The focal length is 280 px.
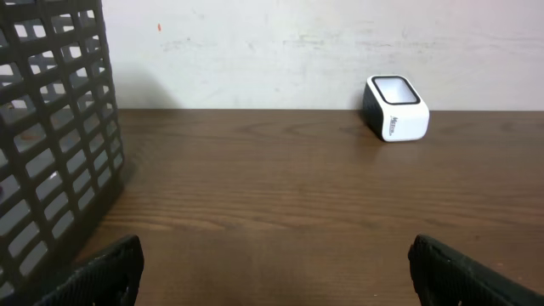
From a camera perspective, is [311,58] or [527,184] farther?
[311,58]

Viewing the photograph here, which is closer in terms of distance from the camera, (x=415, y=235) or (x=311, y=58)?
(x=415, y=235)

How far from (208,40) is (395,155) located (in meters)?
0.411

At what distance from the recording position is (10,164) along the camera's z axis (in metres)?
0.186

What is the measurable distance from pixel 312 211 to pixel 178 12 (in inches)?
17.47

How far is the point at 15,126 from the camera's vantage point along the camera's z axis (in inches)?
7.35

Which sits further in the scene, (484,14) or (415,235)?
(484,14)

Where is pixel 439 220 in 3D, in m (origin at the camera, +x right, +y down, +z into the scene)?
(0.201, 0.081, 0.333)

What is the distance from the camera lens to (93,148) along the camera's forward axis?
29.8cm

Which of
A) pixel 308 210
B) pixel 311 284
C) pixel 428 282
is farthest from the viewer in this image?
pixel 308 210

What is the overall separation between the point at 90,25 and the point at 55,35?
0.055m

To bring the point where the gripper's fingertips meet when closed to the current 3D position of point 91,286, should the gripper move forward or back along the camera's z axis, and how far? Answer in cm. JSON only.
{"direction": "back", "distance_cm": 2.2}

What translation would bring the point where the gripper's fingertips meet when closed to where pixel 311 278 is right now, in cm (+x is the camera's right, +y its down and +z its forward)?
(3.7, 8.7, 17.1)

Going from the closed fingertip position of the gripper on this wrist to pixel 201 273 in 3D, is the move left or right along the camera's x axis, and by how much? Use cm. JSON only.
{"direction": "left", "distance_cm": 7.0}

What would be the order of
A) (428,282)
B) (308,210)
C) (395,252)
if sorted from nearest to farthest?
(428,282) < (395,252) < (308,210)

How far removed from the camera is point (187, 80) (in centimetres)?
58.4

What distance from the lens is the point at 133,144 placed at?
48.2cm

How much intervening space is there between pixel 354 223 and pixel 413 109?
265mm

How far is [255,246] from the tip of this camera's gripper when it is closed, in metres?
0.215

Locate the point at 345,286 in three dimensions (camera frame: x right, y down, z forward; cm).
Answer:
(6.8, 12.5, 26.0)

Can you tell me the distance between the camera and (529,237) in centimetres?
31.2

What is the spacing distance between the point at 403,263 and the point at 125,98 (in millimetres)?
606

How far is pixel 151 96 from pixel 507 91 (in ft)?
2.588

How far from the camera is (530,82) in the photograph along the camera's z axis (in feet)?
1.976

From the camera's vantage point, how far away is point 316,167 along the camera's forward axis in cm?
42.7

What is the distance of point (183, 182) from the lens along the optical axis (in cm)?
39.1

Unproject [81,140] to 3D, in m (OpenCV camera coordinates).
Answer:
(-0.188, -0.013, 0.267)
